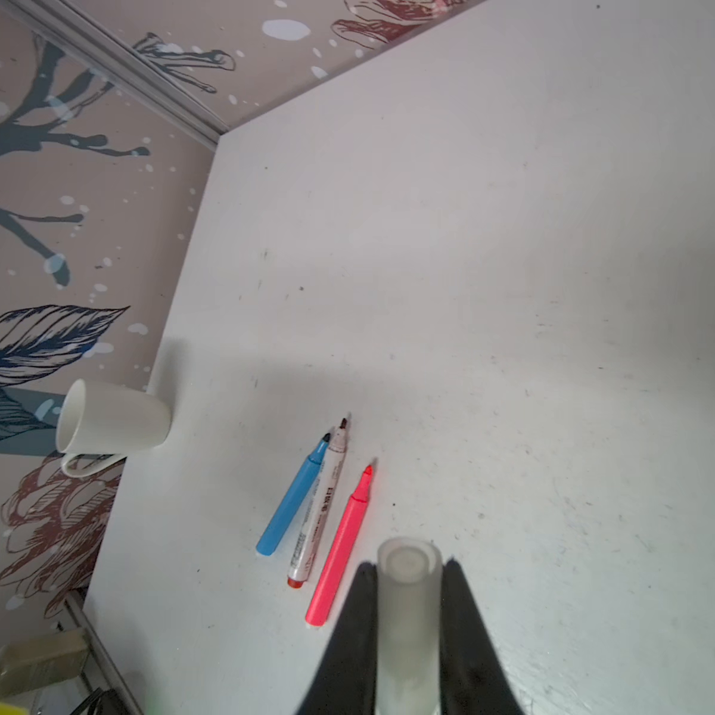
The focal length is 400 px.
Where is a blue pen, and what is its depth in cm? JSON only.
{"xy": [297, 493], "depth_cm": 34.8}
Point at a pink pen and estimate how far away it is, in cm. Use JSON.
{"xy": [357, 504], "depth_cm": 30.7}
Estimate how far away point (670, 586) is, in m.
0.195
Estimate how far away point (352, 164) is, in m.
0.432
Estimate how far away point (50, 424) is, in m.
0.579
